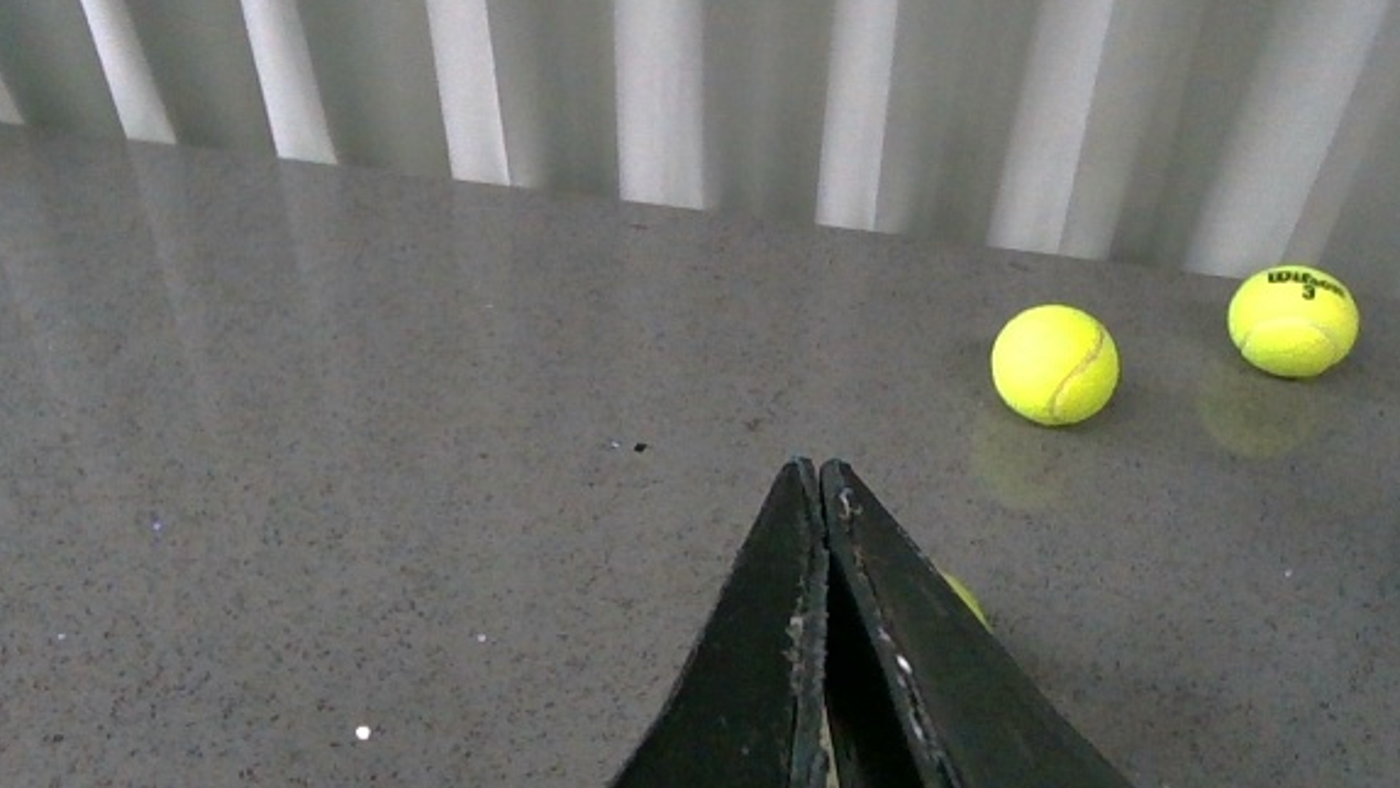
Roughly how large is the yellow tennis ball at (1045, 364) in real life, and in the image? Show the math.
Physical size ≈ 6.6 cm
Endpoints: (991, 364), (1118, 364)
Size in the image = 1118 - 991 = 127 px
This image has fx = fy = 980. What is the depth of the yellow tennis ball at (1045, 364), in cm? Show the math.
Depth = focal length × physical size / size in the image = 980 × 6.6 / 127 = 50.9 cm
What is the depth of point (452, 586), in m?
0.433
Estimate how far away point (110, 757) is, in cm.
35.9
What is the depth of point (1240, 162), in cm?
66.4
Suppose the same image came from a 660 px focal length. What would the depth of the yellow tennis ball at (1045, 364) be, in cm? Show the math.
Depth = focal length × physical size / size in the image = 660 × 6.6 / 127 = 34.3 cm
